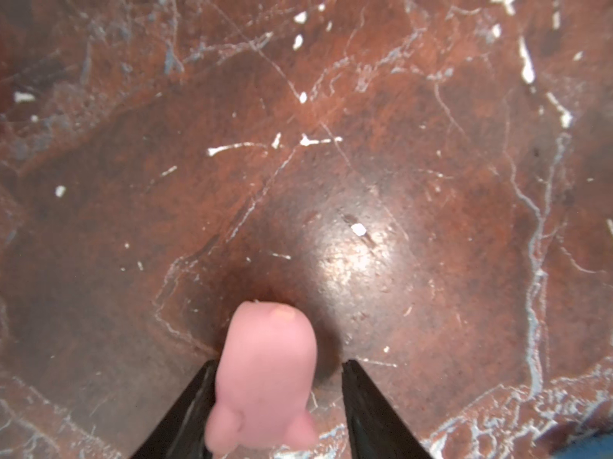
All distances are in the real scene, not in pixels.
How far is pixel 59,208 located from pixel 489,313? 16.1 centimetres
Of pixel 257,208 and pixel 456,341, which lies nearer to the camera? pixel 257,208
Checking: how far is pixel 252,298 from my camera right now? 9.3 centimetres
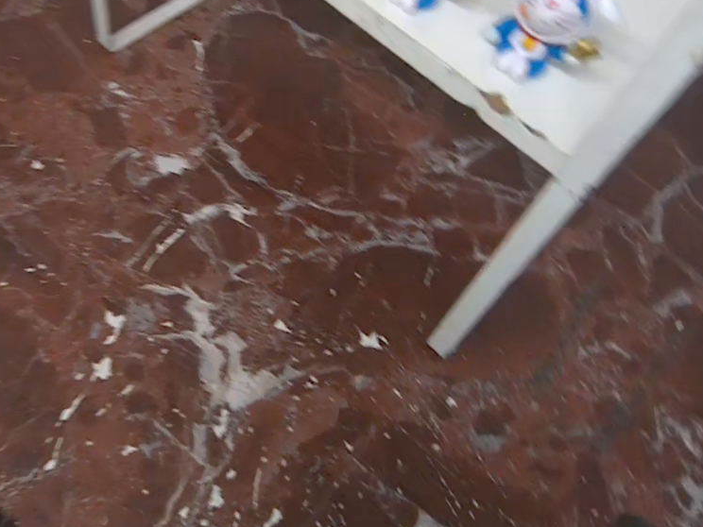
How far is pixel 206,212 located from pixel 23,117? 13.0 centimetres
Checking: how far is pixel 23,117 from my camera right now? 37.7 centimetres
